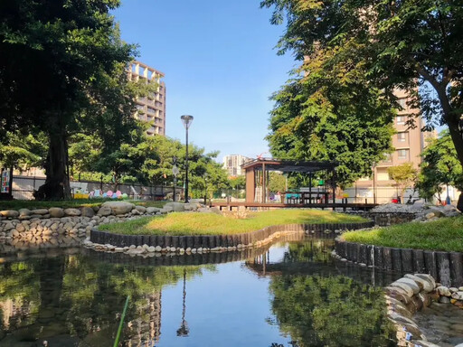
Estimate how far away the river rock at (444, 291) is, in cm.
515.6
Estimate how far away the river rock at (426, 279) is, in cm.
536.3
